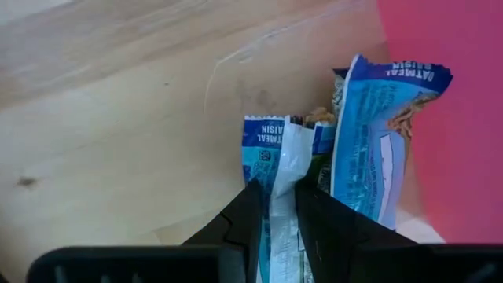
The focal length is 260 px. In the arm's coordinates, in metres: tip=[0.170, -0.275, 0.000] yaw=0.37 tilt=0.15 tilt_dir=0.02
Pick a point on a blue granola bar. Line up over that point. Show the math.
Blue granola bar: pixel (277, 153)
Going straight down, the gripper lands at: (277, 188)
Error right in the picture ~ -0.003 m
Error up in the picture ~ 0.020 m
Picture right, in the arm's axes = (cos(yaw), sin(yaw)) = (cos(0.37), sin(0.37)) = (0.932, 0.362)
Picture up, in the arm's axes = (-sin(yaw), cos(yaw)) = (-0.362, 0.932)
Move = error right * picture right + error up * picture up = -0.003 * (0.932, 0.362) + 0.020 * (-0.362, 0.932) = (-0.010, 0.018) m
New position = tip + move = (0.170, -0.275) + (-0.010, 0.018) = (0.160, -0.257) m
Length of the move = sqrt((-0.010)**2 + 0.018**2) = 0.021 m
Lined up before moving (within 0.02 m)? 0.021 >= 0.02, so no
